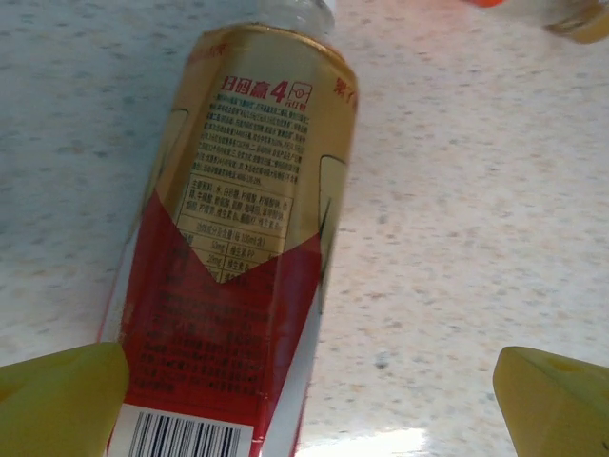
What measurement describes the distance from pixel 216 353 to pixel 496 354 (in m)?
0.176

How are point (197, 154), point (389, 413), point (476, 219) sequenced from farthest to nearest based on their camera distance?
point (476, 219) > point (389, 413) > point (197, 154)

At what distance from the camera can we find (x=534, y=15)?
22.5cm

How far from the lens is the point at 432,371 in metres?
0.195

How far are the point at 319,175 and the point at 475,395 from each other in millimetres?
166

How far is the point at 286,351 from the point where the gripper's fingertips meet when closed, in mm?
11

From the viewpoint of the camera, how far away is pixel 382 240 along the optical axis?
0.621 ft

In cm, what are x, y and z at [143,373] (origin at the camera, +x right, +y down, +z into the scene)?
(-4.1, 3.7, 9.3)

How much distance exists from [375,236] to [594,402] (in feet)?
0.422

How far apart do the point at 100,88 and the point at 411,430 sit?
0.219 meters

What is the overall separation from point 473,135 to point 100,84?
19.0cm

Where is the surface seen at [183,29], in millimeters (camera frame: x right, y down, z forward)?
(-55, -89, 165)

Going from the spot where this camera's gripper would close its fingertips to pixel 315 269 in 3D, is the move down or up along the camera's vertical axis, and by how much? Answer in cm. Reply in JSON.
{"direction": "up", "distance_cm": 2.2}

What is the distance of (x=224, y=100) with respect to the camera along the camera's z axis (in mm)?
105

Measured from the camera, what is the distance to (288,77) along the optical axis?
0.111 m

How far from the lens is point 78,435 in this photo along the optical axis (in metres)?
0.076

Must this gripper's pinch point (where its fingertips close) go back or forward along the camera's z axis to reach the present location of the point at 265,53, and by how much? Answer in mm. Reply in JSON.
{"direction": "forward", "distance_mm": 18}

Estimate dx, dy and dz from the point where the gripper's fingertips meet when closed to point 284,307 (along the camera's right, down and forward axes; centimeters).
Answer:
(-0.7, -1.2, 0.9)

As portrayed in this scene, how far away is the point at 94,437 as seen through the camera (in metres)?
0.081

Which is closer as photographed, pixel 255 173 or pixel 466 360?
pixel 255 173

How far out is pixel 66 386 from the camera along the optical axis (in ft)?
0.237

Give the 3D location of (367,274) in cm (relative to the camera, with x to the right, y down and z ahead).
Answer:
(3.2, 2.3, 18.6)

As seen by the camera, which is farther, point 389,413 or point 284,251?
point 389,413

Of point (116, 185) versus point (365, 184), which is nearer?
point (116, 185)

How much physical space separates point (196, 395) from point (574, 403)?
3.23 inches

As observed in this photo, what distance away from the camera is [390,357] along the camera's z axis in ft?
0.616

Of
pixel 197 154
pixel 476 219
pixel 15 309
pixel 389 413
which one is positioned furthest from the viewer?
pixel 476 219
